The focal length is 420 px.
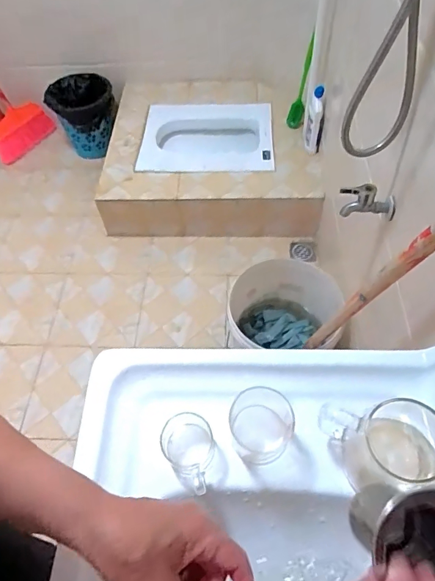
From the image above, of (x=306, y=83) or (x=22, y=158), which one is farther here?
(x=22, y=158)

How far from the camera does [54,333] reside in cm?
150.5

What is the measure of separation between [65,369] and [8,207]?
0.866 m

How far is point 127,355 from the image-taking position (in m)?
0.511

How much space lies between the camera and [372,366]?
0.492 m

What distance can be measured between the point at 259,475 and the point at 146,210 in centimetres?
128.9

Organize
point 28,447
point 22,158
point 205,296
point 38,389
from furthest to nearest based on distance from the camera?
point 22,158, point 205,296, point 38,389, point 28,447

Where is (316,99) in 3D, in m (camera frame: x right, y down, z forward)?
(0.339, -0.653, 1.433)

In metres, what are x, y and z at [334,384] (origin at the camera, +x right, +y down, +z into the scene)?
(0.139, 0.111, 0.497)

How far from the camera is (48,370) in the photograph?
144.2 centimetres

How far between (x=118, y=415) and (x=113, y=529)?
0.678ft

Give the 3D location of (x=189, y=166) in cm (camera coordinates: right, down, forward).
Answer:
(-11.8, -51.5, 173.4)

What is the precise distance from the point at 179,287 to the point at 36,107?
1286mm

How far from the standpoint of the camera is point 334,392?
0.496 metres

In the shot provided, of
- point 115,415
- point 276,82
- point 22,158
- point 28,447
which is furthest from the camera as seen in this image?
point 22,158

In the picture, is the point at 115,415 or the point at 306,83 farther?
the point at 306,83

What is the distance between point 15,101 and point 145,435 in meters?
2.287

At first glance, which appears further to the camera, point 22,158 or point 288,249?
point 22,158

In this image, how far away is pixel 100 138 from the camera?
190.1cm

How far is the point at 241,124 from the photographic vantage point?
184.7 cm

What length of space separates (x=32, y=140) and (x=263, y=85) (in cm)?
116.4

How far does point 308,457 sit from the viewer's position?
0.468m

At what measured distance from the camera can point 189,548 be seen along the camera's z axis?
0.297 meters
